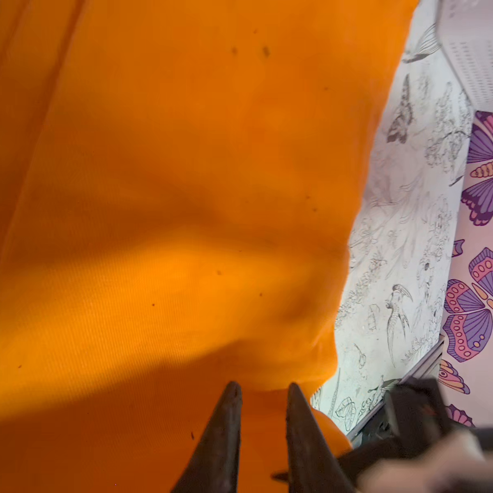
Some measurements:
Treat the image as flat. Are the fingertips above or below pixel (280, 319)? Below
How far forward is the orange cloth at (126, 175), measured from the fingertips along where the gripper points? 6 cm
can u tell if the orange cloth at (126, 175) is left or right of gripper Left
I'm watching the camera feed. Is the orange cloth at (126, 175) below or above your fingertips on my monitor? Above
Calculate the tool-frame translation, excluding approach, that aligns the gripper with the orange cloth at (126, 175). 6 cm to the left; 6 cm up
